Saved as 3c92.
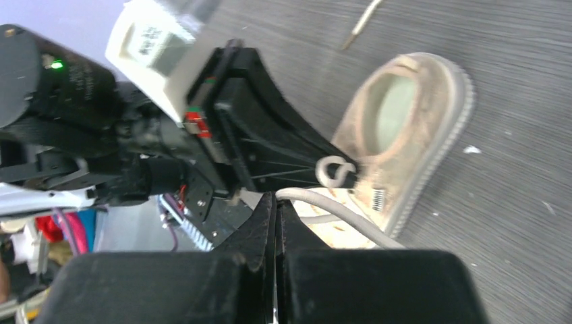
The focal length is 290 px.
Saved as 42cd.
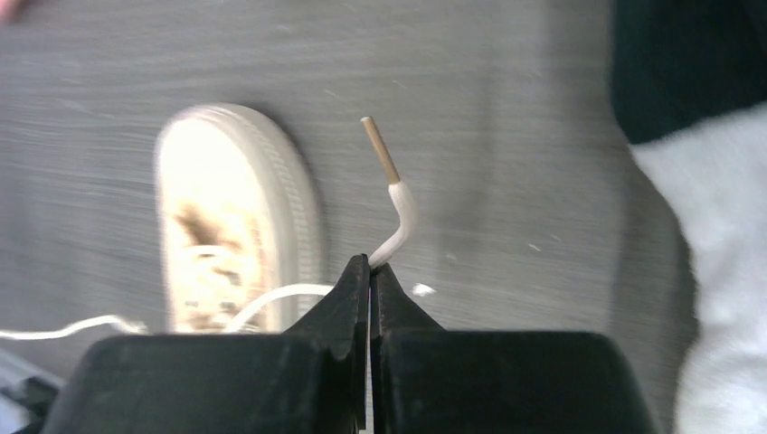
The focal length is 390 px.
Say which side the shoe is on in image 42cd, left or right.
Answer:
left
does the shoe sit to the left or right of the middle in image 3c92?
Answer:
right
